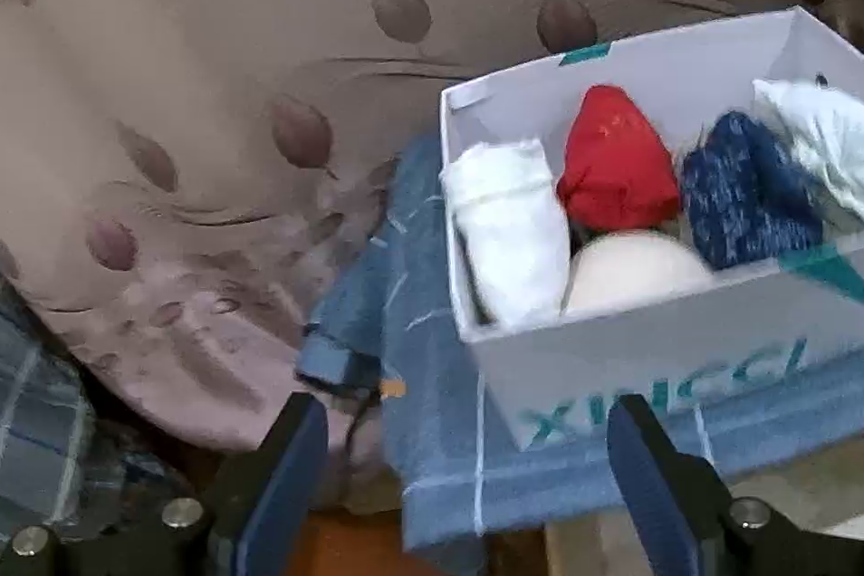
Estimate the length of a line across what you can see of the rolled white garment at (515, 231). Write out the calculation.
Physical size ≈ 5.3 cm
Endpoints: (464, 248), (565, 215)
Size in pixels = √((565 - 464)² + (248 - 215)²) = 106 px
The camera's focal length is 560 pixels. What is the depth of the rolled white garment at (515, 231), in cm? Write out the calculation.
Depth = focal length · physical size / size in pixels = 560 · 5.3 / 106 = 28.0 cm
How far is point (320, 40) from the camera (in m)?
0.49
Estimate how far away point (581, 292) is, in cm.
27.5
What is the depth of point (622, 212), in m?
0.28
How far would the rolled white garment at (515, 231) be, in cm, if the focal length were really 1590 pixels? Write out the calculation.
Depth = focal length · physical size / size in pixels = 1590 · 5.3 / 106 = 79.5 cm
